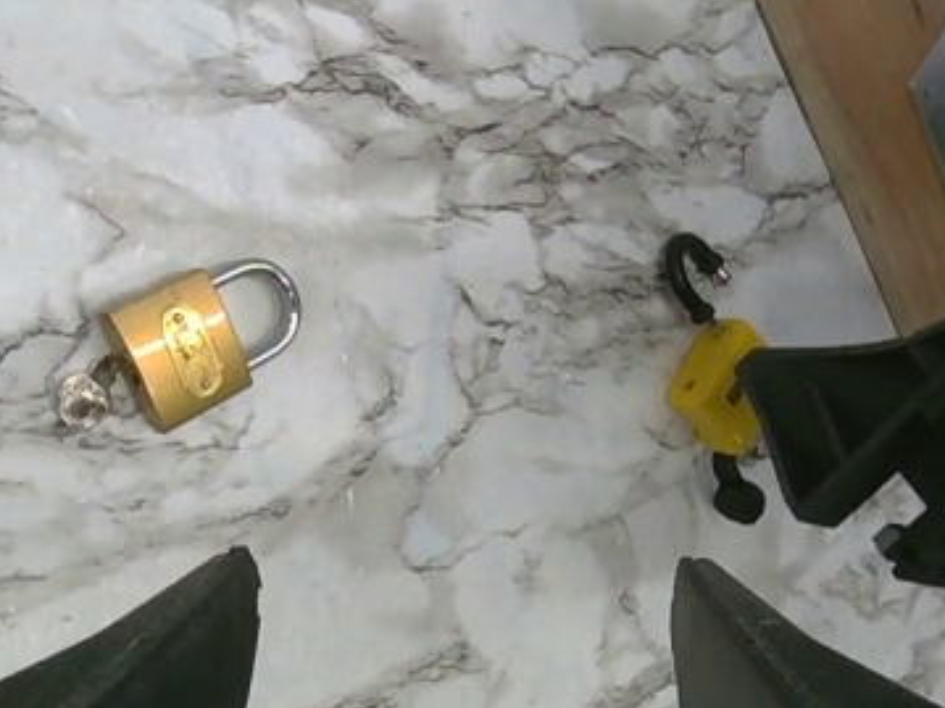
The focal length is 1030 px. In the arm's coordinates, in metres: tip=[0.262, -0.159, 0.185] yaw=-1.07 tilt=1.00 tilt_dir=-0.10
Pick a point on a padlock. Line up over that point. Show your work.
Padlock: at (182, 359)
Where the gripper would land: (62, 470)
Error right in the image ≈ 0.027 m
Error up in the image ≈ 0.029 m
Image right, in the arm's axes = (cos(yaw), sin(yaw)) = (cos(-1.07), sin(-1.07)) = (0.480, -0.877)
Image up, in the arm's axes = (-sin(yaw), cos(yaw)) = (0.877, 0.480)
Move = error right · image right + error up · image up = 0.027 · (0.480, -0.877) + 0.029 · (0.877, 0.480) = (0.038, -0.010) m
Target = tip + move = (0.262, -0.159) + (0.038, -0.010) = (0.300, -0.169) m
Length of the move = √(0.038² + (-0.010)²) = 0.039 m
Lined up to begin with (within 0.02 m)? 0.039 ≥ 0.02, so no
